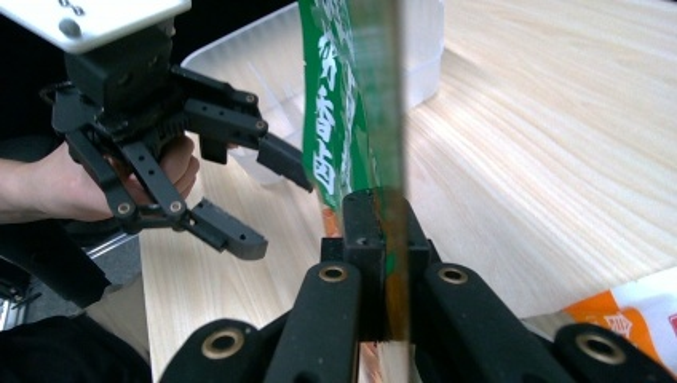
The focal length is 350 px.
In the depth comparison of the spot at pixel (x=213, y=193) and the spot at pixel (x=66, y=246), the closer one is the spot at pixel (x=213, y=193).
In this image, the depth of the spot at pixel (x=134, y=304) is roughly 388 millimetres.
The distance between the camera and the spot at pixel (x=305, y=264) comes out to 278 millimetres.
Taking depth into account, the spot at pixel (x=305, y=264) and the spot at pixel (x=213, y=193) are 139 millimetres apart.
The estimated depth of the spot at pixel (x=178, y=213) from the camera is 169 millimetres.
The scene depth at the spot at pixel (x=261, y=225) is 314 millimetres.
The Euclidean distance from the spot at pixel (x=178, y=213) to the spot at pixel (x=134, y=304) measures 290 millimetres.
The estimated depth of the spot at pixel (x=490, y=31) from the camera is 415 millimetres.
